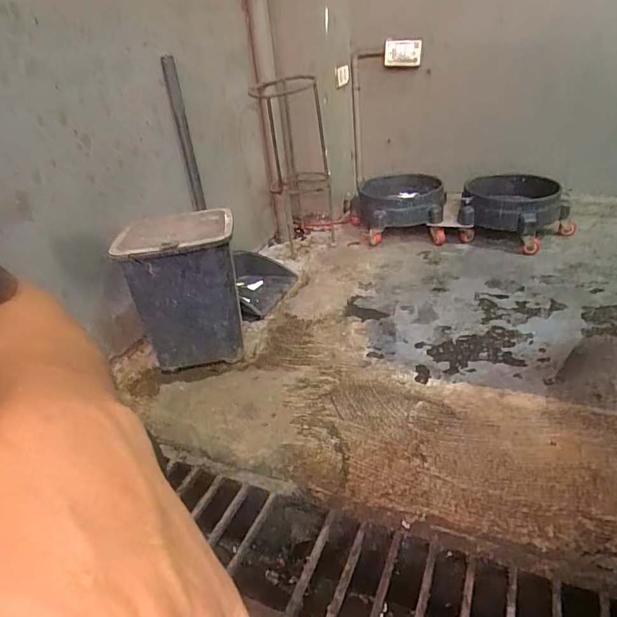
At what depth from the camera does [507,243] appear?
1.399m

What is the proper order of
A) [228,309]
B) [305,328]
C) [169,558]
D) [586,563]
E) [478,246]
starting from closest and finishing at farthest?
1. [169,558]
2. [586,563]
3. [228,309]
4. [305,328]
5. [478,246]

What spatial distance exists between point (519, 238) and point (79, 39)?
3.983 ft

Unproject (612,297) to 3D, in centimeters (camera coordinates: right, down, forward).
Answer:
(74.8, -2.7, 112.3)

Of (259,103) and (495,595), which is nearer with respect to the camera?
(495,595)

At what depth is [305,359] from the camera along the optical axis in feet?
3.369

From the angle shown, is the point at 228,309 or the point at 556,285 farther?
the point at 556,285

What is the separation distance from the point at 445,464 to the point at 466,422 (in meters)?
0.107

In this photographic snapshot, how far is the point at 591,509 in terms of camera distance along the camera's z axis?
65.0 centimetres

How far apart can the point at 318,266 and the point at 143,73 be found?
27.79 inches

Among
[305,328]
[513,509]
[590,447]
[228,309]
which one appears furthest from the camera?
[305,328]

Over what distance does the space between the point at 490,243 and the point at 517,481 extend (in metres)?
0.907

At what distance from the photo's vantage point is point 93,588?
118 mm

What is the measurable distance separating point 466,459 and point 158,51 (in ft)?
3.700

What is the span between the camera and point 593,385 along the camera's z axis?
2.804 feet

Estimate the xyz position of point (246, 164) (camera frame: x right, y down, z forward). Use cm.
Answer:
(-19.6, -45.6, 144.3)

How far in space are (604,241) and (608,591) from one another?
113.9 centimetres

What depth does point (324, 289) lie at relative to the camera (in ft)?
4.290

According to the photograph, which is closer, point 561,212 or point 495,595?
point 495,595

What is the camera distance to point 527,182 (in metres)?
1.552

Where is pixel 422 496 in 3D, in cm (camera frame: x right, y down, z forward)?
(17.3, 28.7, 69.6)

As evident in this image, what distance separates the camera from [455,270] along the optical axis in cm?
132.7

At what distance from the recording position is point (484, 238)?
1.448 meters
